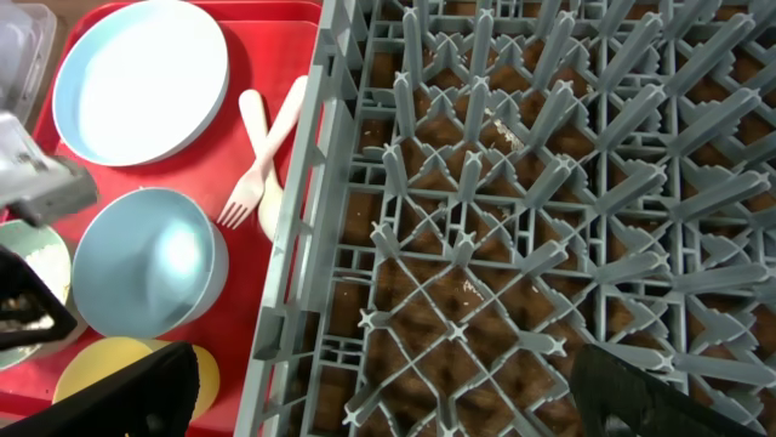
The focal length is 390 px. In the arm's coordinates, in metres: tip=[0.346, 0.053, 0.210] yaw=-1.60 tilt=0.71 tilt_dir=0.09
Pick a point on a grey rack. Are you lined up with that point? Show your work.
Grey rack: pixel (680, 262)
Spot straight below the gripper: (413, 339)
Error right in the image ≈ 0.192 m
Error up in the image ≈ 0.055 m
Image right, in the arm's axes = (cos(yaw), sin(yaw)) = (cos(-1.60), sin(-1.60)) = (-0.029, -1.000)
Image up, in the arm's axes = (-sin(yaw), cos(yaw)) = (1.000, -0.029)
Move = error right · image right + error up · image up = 0.192 · (-0.029, -1.000) + 0.055 · (1.000, -0.029) = (0.049, -0.194) m
Goal = tip + move = (0.346, 0.053) + (0.049, -0.194) = (0.395, -0.141) m
Length of the move = √(0.049² + (-0.194)²) = 0.200 m
Lined up (within 0.02 m)? 0.200 ≥ 0.02, so no
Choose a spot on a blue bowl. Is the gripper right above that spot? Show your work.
Blue bowl: pixel (152, 255)
Spot straight below the gripper: (413, 339)
Error right in the image ≈ -0.225 m
Error up in the image ≈ 0.066 m
Image right, in the arm's axes = (cos(yaw), sin(yaw)) = (cos(-1.60), sin(-1.60)) = (-0.029, -1.000)
Image up, in the arm's axes = (-sin(yaw), cos(yaw)) = (1.000, -0.029)
Move = error right · image right + error up · image up = -0.225 · (-0.029, -1.000) + 0.066 · (1.000, -0.029) = (0.073, 0.223) m
Goal = tip + move = (0.346, 0.053) + (0.073, 0.223) = (0.419, 0.276) m
Length of the move = √(0.073² + 0.223²) = 0.235 m
Lined up (within 0.02 m)? 0.235 ≥ 0.02, so no
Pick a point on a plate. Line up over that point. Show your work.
Plate: pixel (141, 84)
Spot straight below the gripper: (413, 339)
Error right in the image ≈ -0.276 m
Error up in the image ≈ 0.246 m
Image right, in the arm's axes = (cos(yaw), sin(yaw)) = (cos(-1.60), sin(-1.60)) = (-0.029, -1.000)
Image up, in the arm's axes = (-sin(yaw), cos(yaw)) = (1.000, -0.029)
Move = error right · image right + error up · image up = -0.276 · (-0.029, -1.000) + 0.246 · (1.000, -0.029) = (0.254, 0.269) m
Goal = tip + move = (0.346, 0.053) + (0.254, 0.269) = (0.600, 0.322) m
Length of the move = √(0.254² + 0.269²) = 0.370 m
Lined up before moving (within 0.02 m)? 0.370 ≥ 0.02, so no
